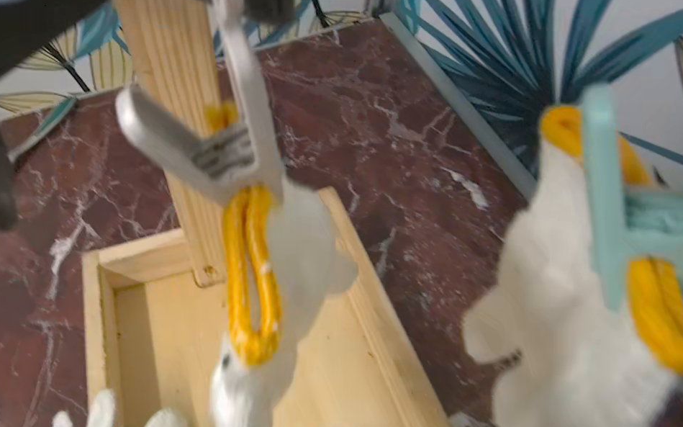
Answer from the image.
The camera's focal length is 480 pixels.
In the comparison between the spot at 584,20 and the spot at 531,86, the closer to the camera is the spot at 584,20.
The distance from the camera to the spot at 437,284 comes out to 47.8 cm.
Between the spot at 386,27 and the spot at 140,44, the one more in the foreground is the spot at 140,44.
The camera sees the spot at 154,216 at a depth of 48.6 cm.
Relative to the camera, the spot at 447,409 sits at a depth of 41.7 cm.
